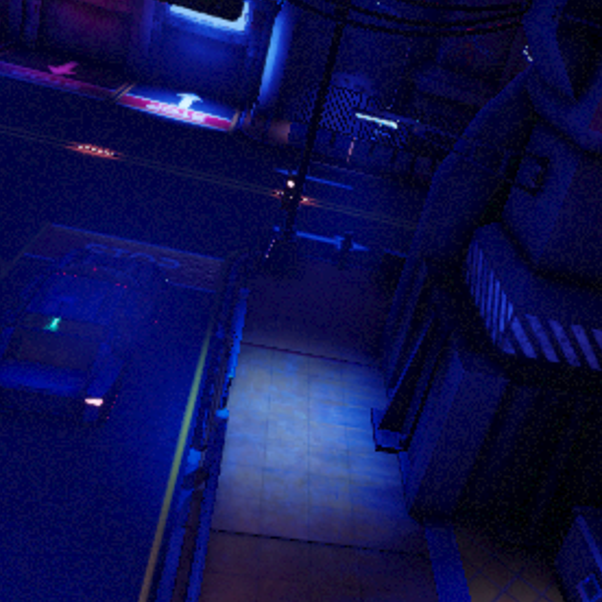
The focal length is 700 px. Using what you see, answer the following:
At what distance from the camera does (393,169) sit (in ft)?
93.1

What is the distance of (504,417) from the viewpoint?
1057 cm

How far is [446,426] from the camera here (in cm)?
1045

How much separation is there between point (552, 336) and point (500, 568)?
362cm

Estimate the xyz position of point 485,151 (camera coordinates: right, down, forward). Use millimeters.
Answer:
(3456, -2795, 12425)

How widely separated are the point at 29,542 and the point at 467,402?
6110mm

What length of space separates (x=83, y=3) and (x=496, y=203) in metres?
25.8

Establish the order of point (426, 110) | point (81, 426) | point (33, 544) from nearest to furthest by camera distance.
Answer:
point (33, 544) → point (81, 426) → point (426, 110)

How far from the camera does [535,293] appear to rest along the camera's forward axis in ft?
33.2

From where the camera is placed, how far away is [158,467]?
1142 cm

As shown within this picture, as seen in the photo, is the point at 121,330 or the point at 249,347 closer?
the point at 121,330

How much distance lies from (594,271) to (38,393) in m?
8.32

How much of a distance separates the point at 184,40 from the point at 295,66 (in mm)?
5713

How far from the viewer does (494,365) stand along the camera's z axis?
10323 mm

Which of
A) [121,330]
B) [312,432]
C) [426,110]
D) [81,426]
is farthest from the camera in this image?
[426,110]

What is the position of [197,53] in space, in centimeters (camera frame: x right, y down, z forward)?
(-463, -1167, 3296)

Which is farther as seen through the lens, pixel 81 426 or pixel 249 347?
pixel 249 347

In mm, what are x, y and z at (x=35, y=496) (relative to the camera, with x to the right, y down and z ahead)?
(-3532, 2633, 10511)

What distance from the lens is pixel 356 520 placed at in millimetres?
10963

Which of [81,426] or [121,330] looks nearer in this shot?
[81,426]

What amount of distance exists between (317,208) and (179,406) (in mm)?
11837

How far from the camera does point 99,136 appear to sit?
79.7 ft

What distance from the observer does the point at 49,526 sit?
1010cm
